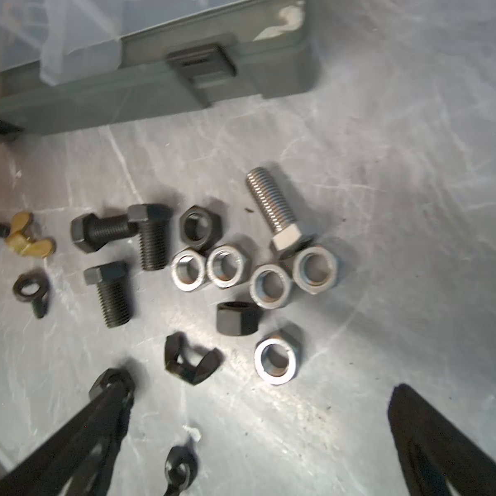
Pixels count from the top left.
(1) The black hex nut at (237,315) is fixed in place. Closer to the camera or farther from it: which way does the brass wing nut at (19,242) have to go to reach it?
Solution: Closer
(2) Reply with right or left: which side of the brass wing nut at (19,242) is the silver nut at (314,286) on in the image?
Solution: Right
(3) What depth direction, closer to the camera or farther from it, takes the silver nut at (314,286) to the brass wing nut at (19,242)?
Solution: Farther
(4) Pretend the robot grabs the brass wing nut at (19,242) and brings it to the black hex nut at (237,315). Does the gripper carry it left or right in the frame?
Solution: Right
